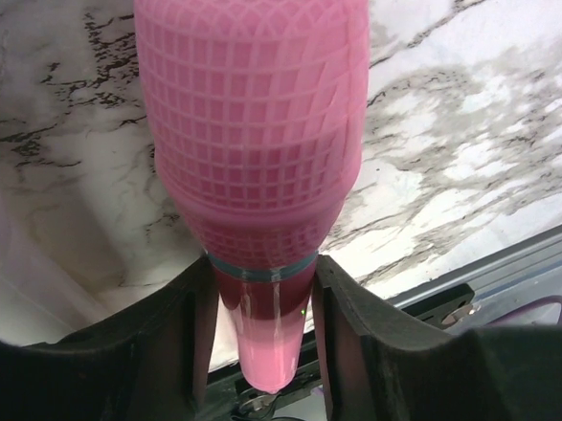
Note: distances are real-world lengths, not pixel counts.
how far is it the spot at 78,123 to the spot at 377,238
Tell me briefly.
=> It comes to 14.2cm.
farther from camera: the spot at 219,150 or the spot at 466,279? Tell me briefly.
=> It would be the spot at 466,279.
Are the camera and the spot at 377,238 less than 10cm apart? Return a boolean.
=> False
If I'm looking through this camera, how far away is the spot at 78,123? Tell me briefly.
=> Roughly 9.0cm from the viewpoint.
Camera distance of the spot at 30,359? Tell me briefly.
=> Close to 4.2cm.
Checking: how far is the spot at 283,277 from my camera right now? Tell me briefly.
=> Estimated at 11.4cm.
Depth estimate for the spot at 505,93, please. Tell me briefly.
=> Close to 14.3cm.
